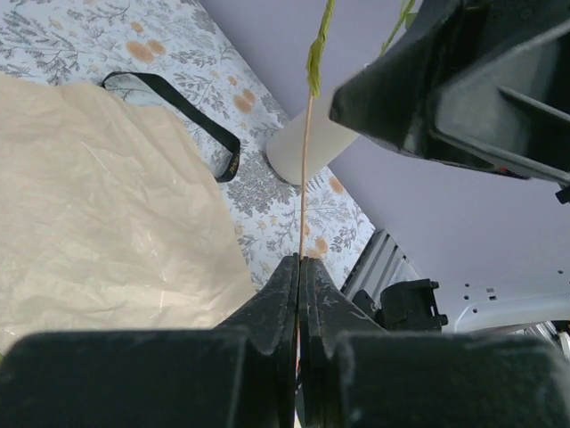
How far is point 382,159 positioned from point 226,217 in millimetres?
393

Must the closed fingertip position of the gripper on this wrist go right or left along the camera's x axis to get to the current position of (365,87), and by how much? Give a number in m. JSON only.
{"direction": "right", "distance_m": 0.026}

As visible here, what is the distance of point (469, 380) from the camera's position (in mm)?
30

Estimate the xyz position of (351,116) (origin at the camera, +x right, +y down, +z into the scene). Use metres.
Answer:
(0.028, -0.040, 0.158)

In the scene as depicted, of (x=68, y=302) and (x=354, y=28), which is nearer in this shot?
(x=68, y=302)

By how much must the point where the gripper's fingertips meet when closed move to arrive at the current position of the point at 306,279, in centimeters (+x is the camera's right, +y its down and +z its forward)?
(-0.1, -0.1, -3.6)

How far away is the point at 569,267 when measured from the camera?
435 mm

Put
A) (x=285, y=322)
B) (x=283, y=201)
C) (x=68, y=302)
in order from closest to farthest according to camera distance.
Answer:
(x=285, y=322)
(x=68, y=302)
(x=283, y=201)

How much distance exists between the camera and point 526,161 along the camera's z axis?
0.459 feet

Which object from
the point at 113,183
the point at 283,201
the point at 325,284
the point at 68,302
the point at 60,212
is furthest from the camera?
the point at 283,201

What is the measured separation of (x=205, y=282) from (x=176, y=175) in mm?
135

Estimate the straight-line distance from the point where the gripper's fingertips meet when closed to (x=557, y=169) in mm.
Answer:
108

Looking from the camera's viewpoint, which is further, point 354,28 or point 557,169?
point 354,28

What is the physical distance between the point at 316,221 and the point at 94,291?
1.248 feet

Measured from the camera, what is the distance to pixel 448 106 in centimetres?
11.8

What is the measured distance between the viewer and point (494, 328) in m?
0.450

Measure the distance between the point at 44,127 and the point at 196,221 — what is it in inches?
7.18

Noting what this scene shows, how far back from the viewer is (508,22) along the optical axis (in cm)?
16.7

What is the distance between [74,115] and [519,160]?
0.445 meters

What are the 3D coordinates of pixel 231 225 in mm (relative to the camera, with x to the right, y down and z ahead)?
(-69, 15, 503)

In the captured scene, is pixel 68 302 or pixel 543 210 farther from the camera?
pixel 543 210

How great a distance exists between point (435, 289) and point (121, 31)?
1.862 feet

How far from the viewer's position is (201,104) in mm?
610

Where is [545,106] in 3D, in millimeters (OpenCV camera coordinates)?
(101, -42, 142)

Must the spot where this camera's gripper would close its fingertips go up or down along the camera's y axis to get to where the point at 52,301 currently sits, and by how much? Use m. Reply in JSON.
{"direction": "down", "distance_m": 0.054}

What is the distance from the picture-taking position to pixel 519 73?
0.134m

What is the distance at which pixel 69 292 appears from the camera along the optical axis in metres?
0.345
